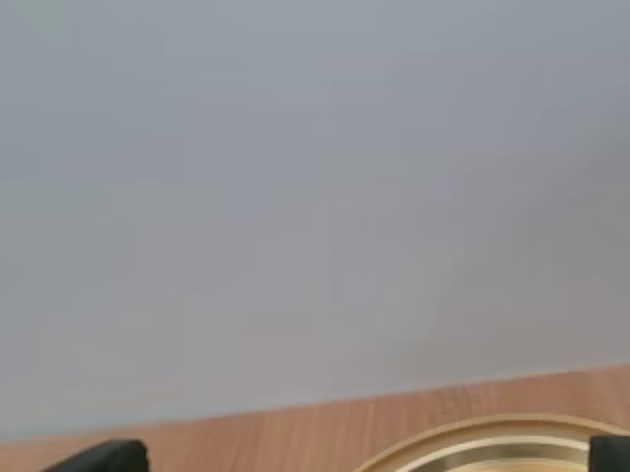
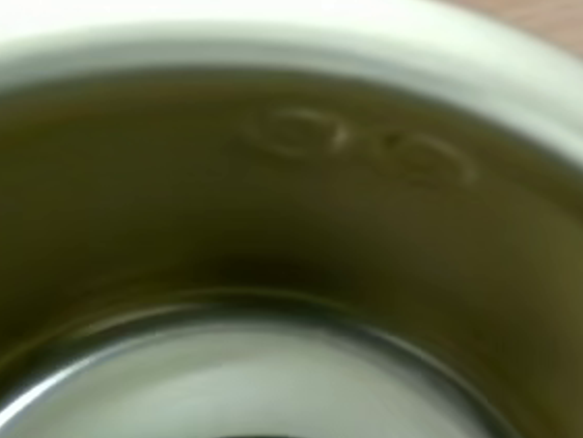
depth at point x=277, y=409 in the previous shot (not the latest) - 44.2 cm
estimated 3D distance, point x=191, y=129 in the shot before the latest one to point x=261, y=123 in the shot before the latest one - 3.3 cm
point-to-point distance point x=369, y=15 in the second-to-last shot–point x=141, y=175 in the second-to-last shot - 13.5 cm
